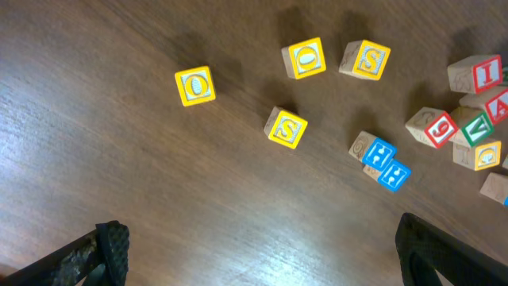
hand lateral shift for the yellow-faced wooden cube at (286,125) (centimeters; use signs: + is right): +3.2
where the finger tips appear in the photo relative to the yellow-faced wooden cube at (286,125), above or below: below
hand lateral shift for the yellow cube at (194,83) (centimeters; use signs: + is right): -5.2
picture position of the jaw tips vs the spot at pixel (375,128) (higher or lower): lower
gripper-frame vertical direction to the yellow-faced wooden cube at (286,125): down
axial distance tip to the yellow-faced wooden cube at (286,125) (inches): 6.4
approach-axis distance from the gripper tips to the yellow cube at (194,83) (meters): 0.159
